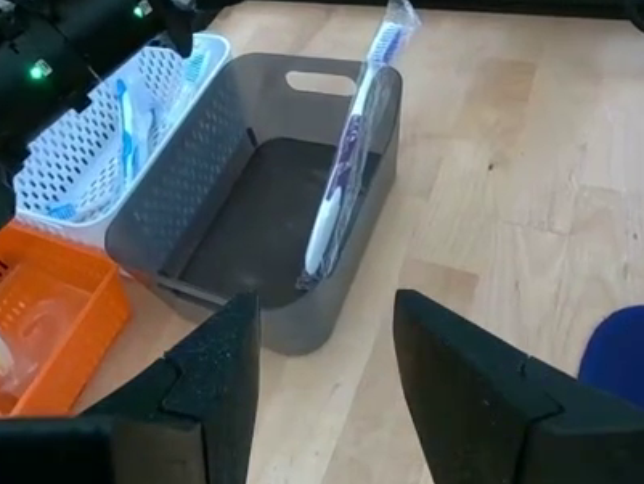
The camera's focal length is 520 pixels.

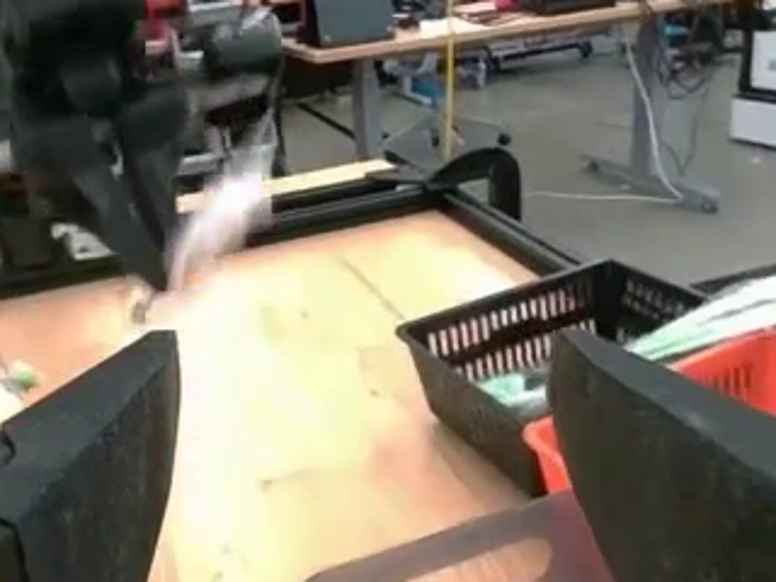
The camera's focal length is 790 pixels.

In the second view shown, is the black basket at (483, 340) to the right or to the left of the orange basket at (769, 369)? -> left
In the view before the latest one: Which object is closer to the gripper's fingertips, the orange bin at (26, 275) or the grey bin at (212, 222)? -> the grey bin
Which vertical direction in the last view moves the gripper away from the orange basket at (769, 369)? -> up
